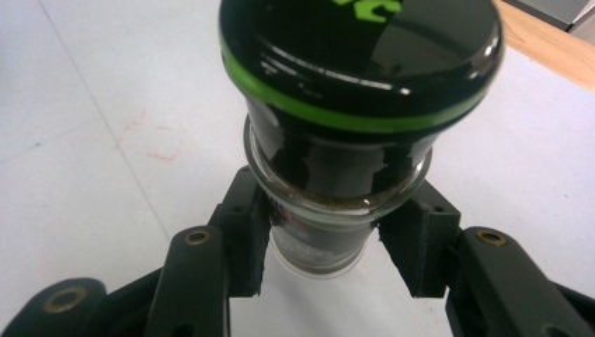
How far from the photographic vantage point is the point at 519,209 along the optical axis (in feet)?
0.577

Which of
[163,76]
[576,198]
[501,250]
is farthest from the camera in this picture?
[163,76]

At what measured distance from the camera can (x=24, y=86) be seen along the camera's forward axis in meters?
0.226

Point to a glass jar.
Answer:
[330, 211]

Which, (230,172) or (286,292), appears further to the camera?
(230,172)

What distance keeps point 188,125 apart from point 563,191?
9.41 inches

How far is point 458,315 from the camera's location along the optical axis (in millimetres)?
65

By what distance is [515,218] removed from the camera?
17.3cm

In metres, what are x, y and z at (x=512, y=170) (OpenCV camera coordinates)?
(0.135, 0.002, 0.190)

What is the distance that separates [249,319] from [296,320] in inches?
0.90

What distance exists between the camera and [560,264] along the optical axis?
0.524ft

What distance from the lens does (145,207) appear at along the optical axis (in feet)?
0.578

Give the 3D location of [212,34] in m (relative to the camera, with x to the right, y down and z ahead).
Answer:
(-0.072, -0.114, 0.260)

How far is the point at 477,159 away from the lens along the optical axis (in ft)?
0.637

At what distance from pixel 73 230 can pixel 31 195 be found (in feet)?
0.129

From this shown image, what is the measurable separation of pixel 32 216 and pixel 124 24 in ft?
0.593

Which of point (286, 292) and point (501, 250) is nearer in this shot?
point (501, 250)

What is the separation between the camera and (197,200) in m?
0.179
